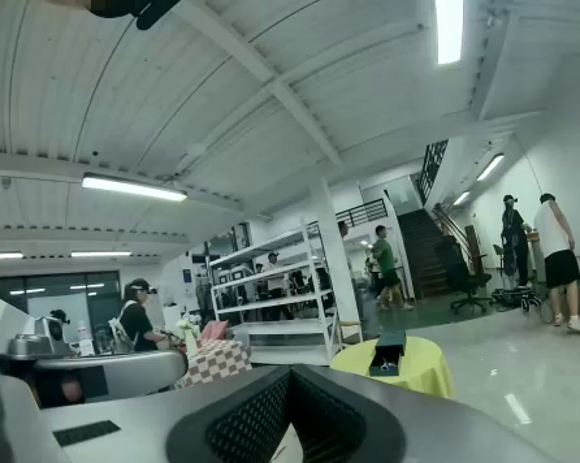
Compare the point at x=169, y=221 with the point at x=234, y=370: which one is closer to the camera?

point at x=234, y=370

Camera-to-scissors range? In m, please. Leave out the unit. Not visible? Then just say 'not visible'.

not visible

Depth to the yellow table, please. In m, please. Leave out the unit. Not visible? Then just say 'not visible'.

0.56

